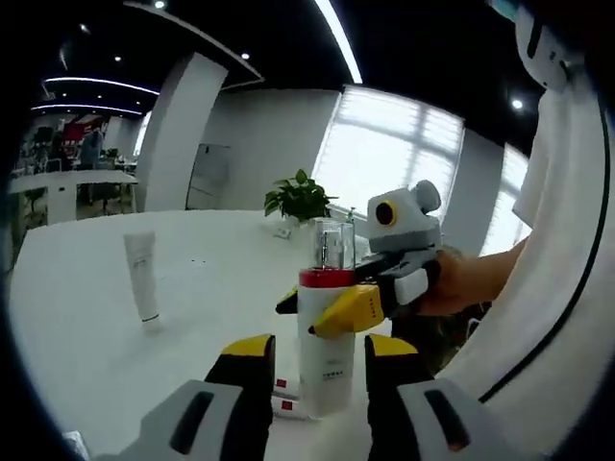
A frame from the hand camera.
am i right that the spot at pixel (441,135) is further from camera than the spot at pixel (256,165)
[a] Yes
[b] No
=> b
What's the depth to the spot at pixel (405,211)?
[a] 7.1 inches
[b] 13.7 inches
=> a
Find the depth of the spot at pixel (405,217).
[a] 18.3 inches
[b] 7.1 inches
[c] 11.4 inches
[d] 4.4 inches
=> b
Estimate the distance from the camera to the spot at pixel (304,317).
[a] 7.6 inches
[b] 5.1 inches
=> b
